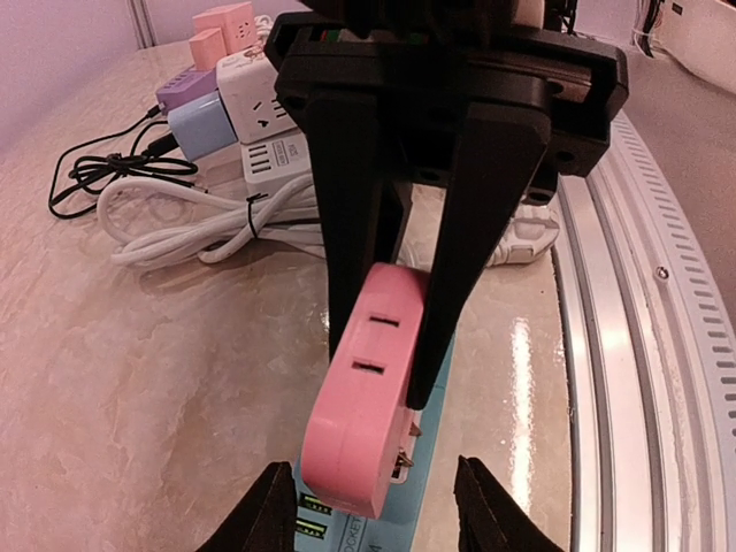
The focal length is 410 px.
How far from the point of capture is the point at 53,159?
0.383m

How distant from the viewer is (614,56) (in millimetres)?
78

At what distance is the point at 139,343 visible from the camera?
210mm

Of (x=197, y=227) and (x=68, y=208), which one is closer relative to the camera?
(x=197, y=227)

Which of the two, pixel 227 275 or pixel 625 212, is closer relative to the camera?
pixel 227 275

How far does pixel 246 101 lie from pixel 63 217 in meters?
0.210

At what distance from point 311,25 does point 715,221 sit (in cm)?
34.5

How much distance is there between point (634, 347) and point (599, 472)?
0.249 feet

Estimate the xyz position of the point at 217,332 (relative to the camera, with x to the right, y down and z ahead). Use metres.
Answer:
(-0.084, 0.031, 0.213)

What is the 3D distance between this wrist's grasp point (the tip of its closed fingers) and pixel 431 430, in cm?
7.9

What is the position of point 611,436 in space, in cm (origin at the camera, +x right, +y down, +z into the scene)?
(11.6, 7.7, 16.1)

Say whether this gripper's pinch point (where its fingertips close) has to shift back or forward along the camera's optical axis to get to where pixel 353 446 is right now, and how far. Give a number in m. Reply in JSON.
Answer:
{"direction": "back", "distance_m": 0.018}

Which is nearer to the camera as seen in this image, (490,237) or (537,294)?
(490,237)

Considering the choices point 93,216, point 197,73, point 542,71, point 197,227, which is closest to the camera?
point 542,71

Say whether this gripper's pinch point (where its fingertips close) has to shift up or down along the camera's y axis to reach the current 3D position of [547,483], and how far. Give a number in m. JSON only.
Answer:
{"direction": "down", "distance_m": 0.041}

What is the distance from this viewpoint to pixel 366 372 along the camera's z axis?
0.086 m

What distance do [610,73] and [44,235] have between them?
0.411m

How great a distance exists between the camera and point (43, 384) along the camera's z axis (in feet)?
0.624

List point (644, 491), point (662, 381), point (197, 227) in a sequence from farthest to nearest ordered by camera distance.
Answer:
1. point (197, 227)
2. point (662, 381)
3. point (644, 491)

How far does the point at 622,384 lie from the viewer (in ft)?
0.584

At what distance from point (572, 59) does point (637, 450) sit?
17.4 cm

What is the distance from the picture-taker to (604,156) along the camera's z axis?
30.9 cm

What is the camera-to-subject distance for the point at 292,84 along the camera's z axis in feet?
0.319

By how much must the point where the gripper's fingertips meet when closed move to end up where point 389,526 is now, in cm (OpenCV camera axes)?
(0.6, 4.0, 3.5)

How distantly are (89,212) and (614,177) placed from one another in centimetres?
45.2

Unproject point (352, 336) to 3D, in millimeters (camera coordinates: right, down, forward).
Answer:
(-4, 13, 90)

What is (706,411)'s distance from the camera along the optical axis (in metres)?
0.159
